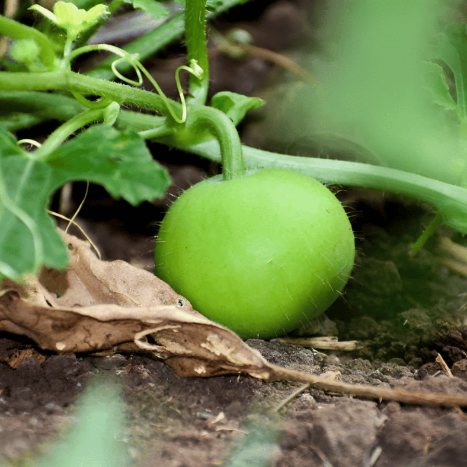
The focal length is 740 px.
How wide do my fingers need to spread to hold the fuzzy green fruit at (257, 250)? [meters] 0.071 meters
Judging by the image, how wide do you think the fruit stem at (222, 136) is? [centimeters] 0.9 centimeters
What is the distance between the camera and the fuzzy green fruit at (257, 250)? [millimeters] 262 millimeters
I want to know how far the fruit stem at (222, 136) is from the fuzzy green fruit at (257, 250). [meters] 0.054 meters
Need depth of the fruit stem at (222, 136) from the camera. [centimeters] 29.0 centimeters
